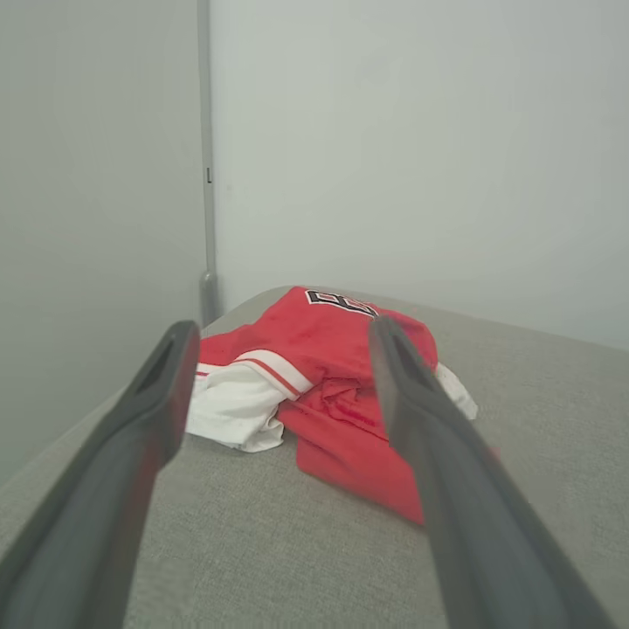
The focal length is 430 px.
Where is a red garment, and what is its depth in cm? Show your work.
Position in the image: (302, 346)
Endpoints: (298, 464), (370, 304)
Span in the image = √((370 - 298)² + (464 - 304)²) = 175 px
True span ≈ 14.2 cm
Distance = focal length × true span / span in the image = 430 × 14.2 / 175 = 34.9 cm
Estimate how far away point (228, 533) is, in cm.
25.6
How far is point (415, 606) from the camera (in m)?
0.220
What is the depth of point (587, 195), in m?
0.609
